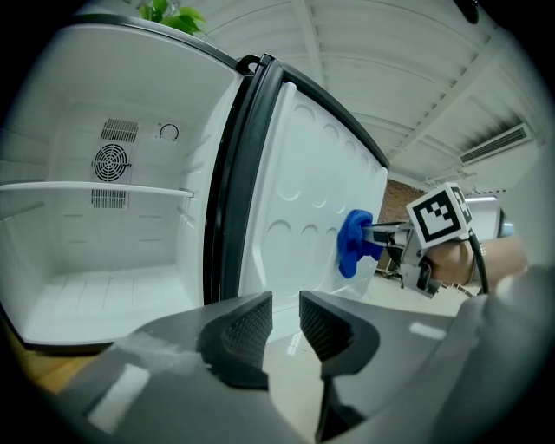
Prompt: What's the depth to the door at (303, 191)?
Response: Approximately 19.5 cm.

Prompt: What's the depth to the cloth at (354, 243)?
Response: Approximately 24.8 cm.

Prompt: What's the depth to the spot at pixel (295, 268)?
Response: Approximately 22.6 cm.

Prompt: What's the depth to the spot at pixel (244, 257)?
Response: Approximately 16.1 cm.

Prompt: What's the depth to the spot at pixel (380, 135)?
Response: Approximately 197.7 cm.

Prompt: What's the depth to the spot at pixel (297, 255)?
Response: Approximately 22.1 cm.

Prompt: For the spot at pixel (231, 303) and the spot at pixel (356, 181), whose distance to the camera is larger?
Response: The spot at pixel (356, 181) is more distant.

